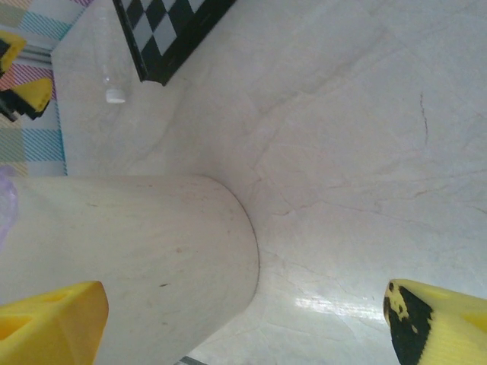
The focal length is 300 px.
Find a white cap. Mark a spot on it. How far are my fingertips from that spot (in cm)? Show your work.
Where the fingertips would meet: pixel (244, 296), depth ≈ 9.3 cm
White cap: pixel (116, 95), depth ≈ 55.2 cm
Ahead = object depth - fingertip depth = 55.2 - 9.3 = 45.9 cm
Right of the fingertips ≈ -23.2 cm
Down from the fingertips ≈ -19.9 cm
Straight-line distance = sqrt(ahead^2 + right^2 + down^2) = sqrt(45.9^2 + (-23.2)^2 + (-19.9)^2) = 55.1 cm
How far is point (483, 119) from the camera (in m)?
0.228
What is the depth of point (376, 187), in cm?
28.4
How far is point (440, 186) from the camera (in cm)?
25.0
